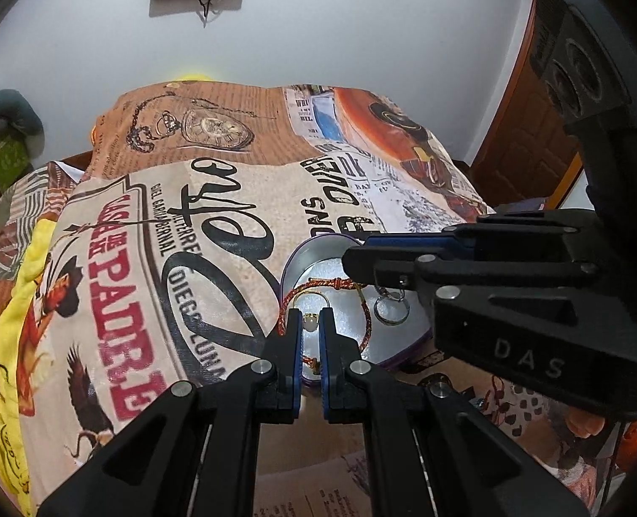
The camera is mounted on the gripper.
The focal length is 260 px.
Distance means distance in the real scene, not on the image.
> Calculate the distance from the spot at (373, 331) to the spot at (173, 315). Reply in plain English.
roughly 128 millimetres
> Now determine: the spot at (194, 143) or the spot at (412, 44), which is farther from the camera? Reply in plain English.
The spot at (412, 44) is further.
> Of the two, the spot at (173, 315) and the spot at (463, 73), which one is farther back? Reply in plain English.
Probably the spot at (463, 73).
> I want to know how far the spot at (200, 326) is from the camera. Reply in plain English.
That's 154 millimetres.
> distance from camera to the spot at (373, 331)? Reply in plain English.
Estimated at 143 millimetres.
